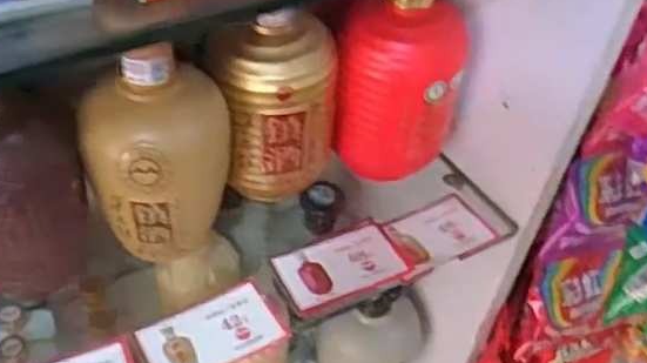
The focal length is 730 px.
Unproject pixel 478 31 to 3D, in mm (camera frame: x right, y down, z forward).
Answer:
(105, -103, 513)

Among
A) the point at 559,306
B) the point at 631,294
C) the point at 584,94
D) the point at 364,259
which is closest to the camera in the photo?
the point at 584,94

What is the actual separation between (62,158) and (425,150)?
26.5 centimetres

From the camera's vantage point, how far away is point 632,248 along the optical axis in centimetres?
59.2

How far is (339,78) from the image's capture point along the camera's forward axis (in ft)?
1.644

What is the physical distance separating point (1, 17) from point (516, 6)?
13.26 inches

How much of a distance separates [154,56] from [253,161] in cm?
11.9

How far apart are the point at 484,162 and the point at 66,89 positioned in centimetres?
30.5

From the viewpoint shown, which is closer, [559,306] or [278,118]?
[278,118]

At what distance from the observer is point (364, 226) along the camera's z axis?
1.757 ft

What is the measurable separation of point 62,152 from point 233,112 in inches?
4.49

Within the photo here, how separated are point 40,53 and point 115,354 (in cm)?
23.9

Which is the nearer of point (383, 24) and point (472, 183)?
point (383, 24)

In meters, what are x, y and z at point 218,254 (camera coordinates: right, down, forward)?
(-0.098, 0.068, 0.668)

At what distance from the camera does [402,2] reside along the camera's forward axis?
1.574ft

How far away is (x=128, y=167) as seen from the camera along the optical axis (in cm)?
40.9

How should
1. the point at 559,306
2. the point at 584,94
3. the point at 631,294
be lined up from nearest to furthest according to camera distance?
the point at 584,94
the point at 631,294
the point at 559,306

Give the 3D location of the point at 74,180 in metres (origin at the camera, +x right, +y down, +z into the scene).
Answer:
(-0.148, -0.001, 0.419)

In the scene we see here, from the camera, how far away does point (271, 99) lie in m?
0.459

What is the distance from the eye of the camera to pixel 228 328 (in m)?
0.460

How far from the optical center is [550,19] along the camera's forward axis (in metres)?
0.460

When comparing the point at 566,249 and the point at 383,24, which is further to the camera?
the point at 566,249

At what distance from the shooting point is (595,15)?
1.407ft
